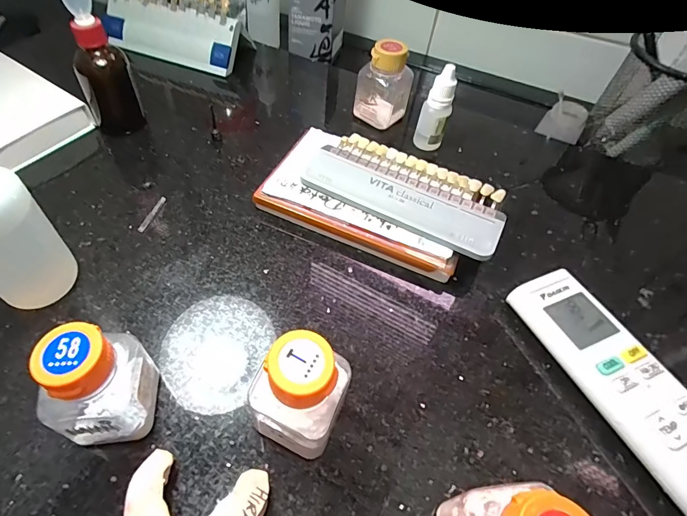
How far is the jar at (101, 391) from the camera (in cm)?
19.8
